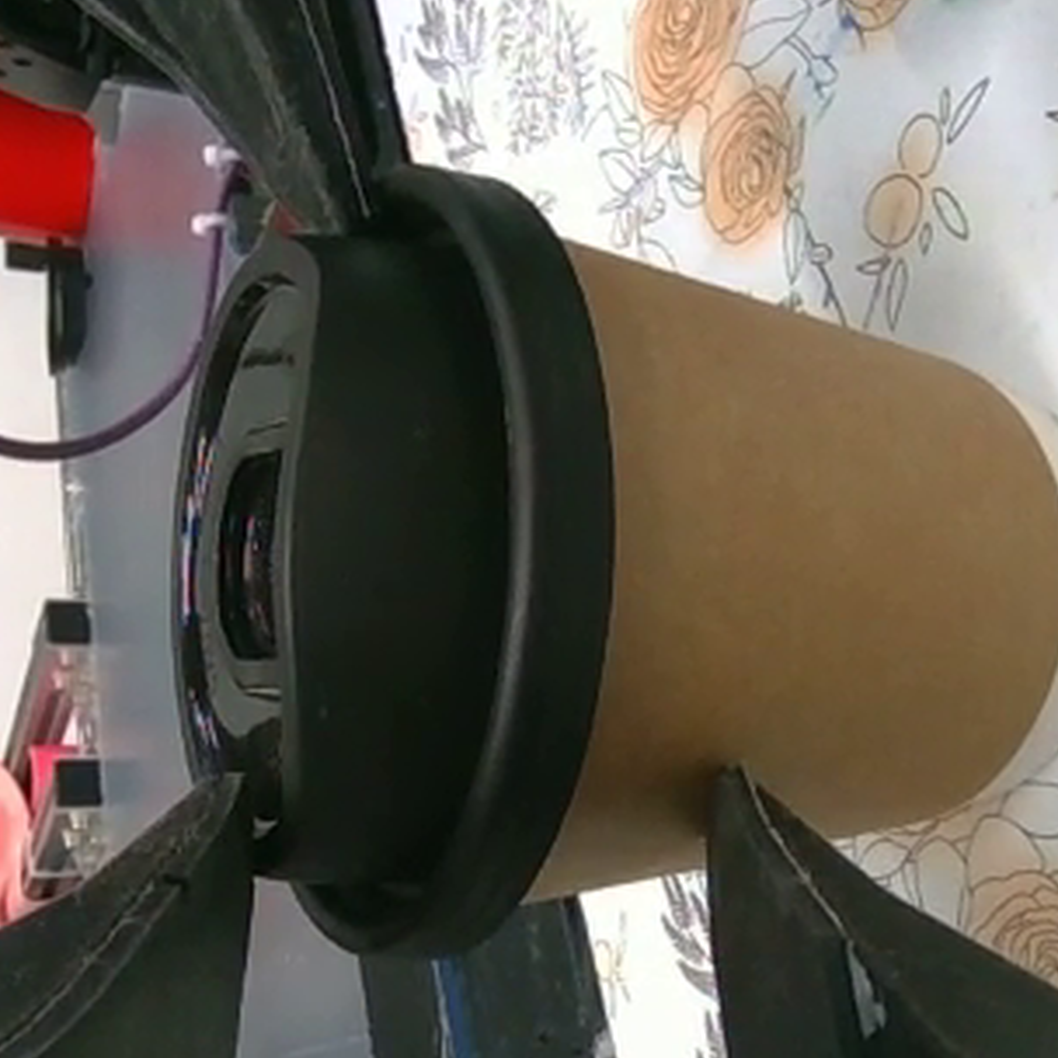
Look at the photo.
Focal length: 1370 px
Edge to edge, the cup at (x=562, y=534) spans 6.7 cm.
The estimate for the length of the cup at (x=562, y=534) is 11.2 cm.
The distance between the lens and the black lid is 12.4 cm.
